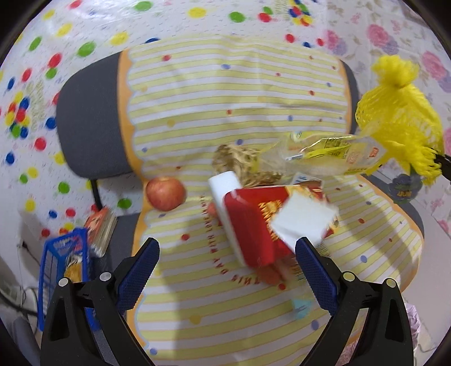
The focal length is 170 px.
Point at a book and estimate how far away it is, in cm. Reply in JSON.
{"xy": [101, 228], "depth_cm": 25.6}
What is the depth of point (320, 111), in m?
0.357
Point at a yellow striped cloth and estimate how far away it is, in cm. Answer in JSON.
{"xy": [203, 295], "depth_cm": 18.7}
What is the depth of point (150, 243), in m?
0.095
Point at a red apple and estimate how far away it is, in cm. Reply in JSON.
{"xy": [165, 193], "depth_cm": 31.4}
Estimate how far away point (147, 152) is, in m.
0.306
